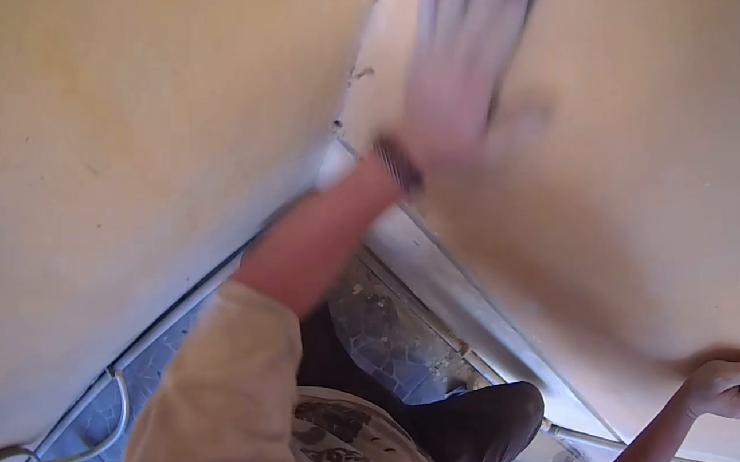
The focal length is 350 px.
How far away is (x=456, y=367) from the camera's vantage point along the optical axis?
2.466 ft

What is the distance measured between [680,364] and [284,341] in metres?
0.38

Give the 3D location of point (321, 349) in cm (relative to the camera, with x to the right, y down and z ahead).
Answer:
(-8.3, 19.9, 56.4)

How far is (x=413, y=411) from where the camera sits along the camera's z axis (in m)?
0.49

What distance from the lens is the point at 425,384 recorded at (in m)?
0.74

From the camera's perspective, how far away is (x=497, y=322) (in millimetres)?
536

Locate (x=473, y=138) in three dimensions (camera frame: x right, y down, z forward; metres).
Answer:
(0.073, -0.065, 0.236)

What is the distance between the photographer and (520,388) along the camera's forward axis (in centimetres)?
56.9

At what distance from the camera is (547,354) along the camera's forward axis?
1.605ft

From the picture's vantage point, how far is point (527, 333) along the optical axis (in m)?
0.49

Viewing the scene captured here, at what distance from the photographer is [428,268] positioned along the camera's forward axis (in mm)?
583

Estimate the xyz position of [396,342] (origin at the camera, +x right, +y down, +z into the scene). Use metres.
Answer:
(0.055, 0.245, 0.741)

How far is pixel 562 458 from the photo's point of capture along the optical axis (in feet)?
2.46
